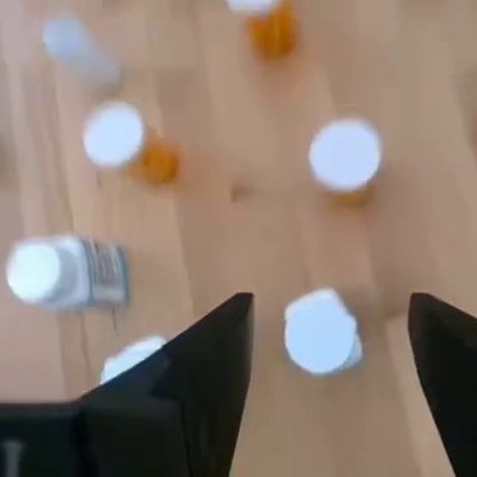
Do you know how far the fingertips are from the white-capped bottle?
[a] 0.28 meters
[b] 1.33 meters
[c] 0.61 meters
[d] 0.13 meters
d
